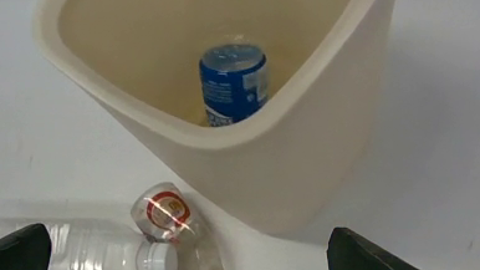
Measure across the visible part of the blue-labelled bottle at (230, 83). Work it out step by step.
Actual size ~ 5.7 cm
Edges: (201, 88), (268, 79)
Apparent size = sqrt((268 - 201)**2 + (88 - 79)**2) = 68 px
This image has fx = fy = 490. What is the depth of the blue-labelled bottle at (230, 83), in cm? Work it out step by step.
Distance = focal length * actual size / apparent size = 490 * 5.7 / 68 = 41.1 cm
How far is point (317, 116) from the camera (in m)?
0.292
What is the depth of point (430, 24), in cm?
53.8
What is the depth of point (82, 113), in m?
0.621
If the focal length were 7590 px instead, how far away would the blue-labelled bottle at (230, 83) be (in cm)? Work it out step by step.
Distance = focal length * actual size / apparent size = 7590 * 5.7 / 68 = 636.2 cm
